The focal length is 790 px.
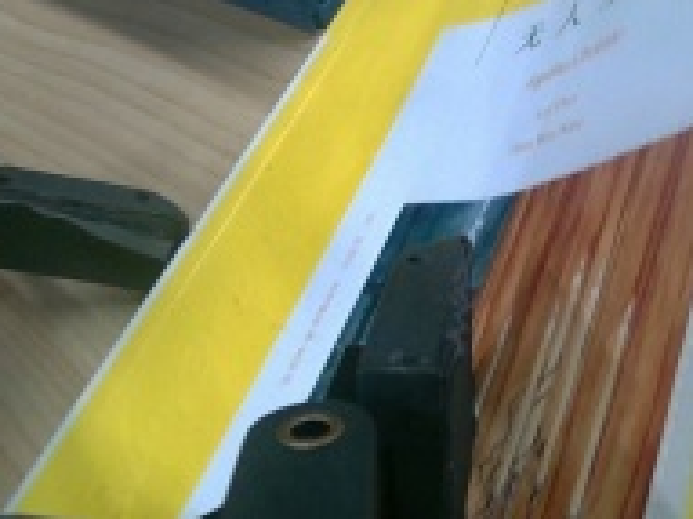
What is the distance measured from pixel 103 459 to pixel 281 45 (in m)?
0.128

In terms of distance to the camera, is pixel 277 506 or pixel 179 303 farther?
pixel 179 303

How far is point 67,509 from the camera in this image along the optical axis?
0.523 feet

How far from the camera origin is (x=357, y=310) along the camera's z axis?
0.478 feet

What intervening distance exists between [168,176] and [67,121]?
2.18 inches

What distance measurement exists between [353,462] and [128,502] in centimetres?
9.9

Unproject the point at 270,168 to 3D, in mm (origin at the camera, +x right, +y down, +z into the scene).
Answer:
(-16, -21, 186)

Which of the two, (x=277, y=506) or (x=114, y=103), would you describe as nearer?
(x=277, y=506)

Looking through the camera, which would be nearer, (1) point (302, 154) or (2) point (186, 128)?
(1) point (302, 154)

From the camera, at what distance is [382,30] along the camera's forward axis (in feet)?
0.638

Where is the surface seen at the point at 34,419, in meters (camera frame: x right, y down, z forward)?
(-0.070, 0.037, 0.199)

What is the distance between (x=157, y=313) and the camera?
0.583ft

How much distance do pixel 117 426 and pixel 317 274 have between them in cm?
4.8

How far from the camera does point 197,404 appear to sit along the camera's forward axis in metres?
0.158

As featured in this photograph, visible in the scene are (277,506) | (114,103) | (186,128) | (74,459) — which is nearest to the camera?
(277,506)

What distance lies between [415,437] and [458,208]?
0.241 ft

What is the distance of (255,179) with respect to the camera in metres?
0.187

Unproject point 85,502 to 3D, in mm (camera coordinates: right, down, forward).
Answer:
(-47, 45, 158)

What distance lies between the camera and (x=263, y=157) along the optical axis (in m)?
0.190

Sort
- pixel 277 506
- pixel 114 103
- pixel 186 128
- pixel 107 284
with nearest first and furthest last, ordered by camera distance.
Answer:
pixel 277 506, pixel 107 284, pixel 186 128, pixel 114 103

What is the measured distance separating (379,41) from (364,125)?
27mm

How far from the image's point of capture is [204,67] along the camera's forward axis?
0.247 meters

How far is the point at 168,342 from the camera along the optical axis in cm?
17.1
